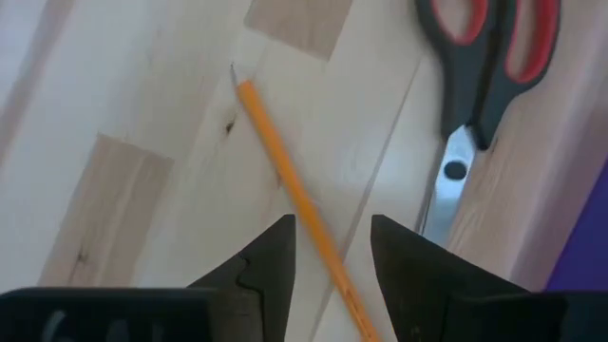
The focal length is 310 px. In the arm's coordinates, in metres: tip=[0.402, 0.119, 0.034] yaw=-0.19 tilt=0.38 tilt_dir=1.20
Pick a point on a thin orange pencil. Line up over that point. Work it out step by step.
Thin orange pencil: at (299, 205)
Where the gripper would land: (319, 211)
Gap right in the picture ≈ -0.011 m
Gap up in the picture ≈ 0.003 m
Picture right, in the arm's axes = (cos(yaw), sin(yaw)) = (cos(-0.19), sin(-0.19)) = (0.982, -0.189)
Picture up, in the arm's axes = (-sin(yaw), cos(yaw)) = (0.189, 0.982)
Move = gap right × picture right + gap up × picture up = -0.011 × (0.982, -0.189) + 0.003 × (0.189, 0.982) = (-0.010, 0.005) m
Target = tip + move = (0.402, 0.119) + (-0.010, 0.005) = (0.392, 0.124) m
Length of the move = √((-0.010)² + 0.005²) = 0.011 m
Lined up before the move (within 0.02 m)? 0.011 < 0.02, so yes
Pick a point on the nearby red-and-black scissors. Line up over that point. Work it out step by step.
Nearby red-and-black scissors: at (480, 70)
Where the gripper would land: (319, 211)
Gap right in the picture ≈ 0.078 m
Gap up in the picture ≈ 0.070 m
Picture right, in the arm's axes = (cos(yaw), sin(yaw)) = (cos(-0.19), sin(-0.19)) = (0.982, -0.189)
Picture up, in the arm's axes = (-sin(yaw), cos(yaw)) = (0.189, 0.982)
Move = gap right × picture right + gap up × picture up = 0.078 × (0.982, -0.189) + 0.070 × (0.189, 0.982) = (0.090, 0.054) m
Target = tip + move = (0.402, 0.119) + (0.090, 0.054) = (0.492, 0.173) m
Length of the move = √(0.090² + 0.054²) = 0.105 m
Lined up before the move (within 0.02 m)? 0.105 ≥ 0.02, so no
